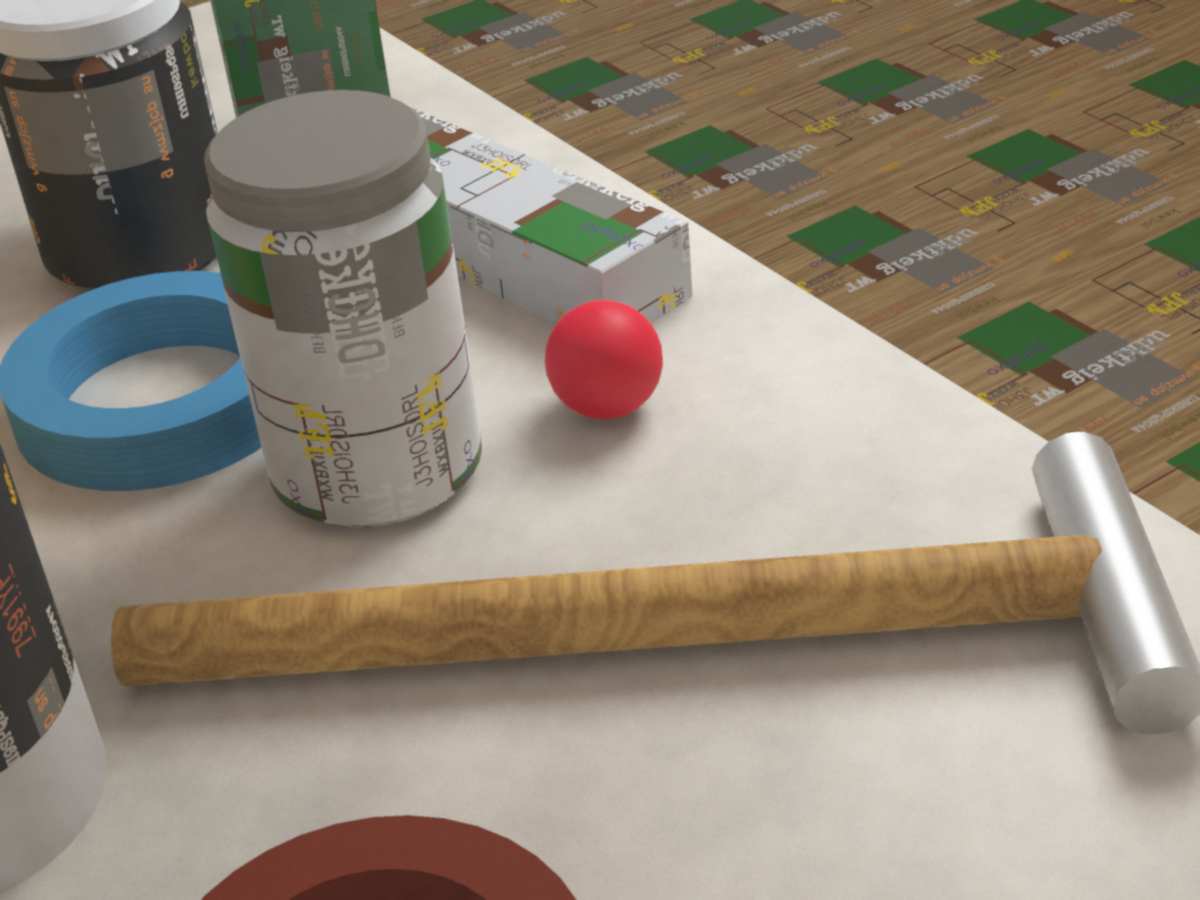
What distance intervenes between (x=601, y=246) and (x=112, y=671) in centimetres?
24.4

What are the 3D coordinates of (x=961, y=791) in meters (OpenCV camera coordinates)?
(0.101, 0.096, 0.514)

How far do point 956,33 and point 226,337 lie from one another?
1.893 meters

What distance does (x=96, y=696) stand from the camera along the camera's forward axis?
1.880ft

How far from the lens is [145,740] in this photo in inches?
21.88

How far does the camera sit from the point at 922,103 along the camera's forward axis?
228.4 cm

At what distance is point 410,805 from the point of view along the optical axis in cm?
52.6

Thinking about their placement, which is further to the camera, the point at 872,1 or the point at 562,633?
the point at 872,1

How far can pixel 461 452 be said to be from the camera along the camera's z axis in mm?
628

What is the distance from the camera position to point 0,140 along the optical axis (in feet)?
2.936

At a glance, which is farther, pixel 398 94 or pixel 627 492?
pixel 398 94

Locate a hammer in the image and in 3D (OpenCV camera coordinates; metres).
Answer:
(727, 605), at (0.038, 0.047, 0.553)

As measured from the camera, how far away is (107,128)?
0.718 metres

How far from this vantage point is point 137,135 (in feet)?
2.377

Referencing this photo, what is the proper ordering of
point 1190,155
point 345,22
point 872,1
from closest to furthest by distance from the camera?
point 345,22 → point 1190,155 → point 872,1

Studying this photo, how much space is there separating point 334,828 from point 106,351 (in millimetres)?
297

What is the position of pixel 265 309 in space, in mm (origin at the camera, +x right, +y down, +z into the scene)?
(-105, -44, 575)

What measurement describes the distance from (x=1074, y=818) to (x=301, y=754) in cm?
22.3
